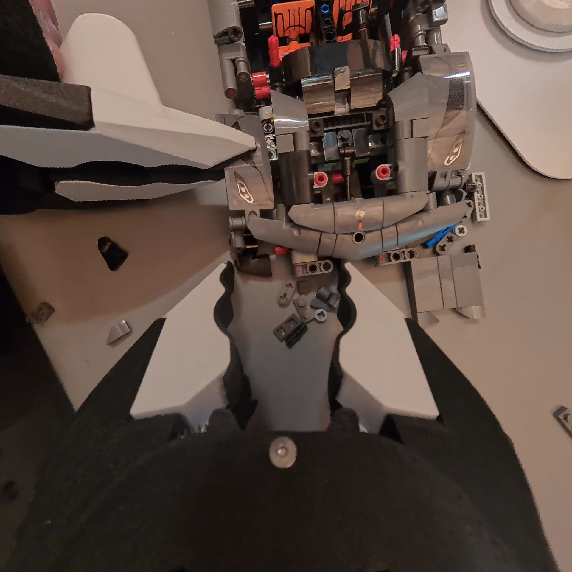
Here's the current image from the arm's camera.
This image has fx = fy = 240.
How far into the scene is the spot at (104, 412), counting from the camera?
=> Close to 6.0 cm.
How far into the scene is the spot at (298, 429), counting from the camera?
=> Close to 14.4 cm.
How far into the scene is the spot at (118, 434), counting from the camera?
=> Close to 5.6 cm.
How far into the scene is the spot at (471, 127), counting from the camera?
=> Close to 11.4 cm.
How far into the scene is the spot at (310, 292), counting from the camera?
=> Close to 15.3 cm.
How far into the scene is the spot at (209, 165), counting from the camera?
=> Close to 11.5 cm.
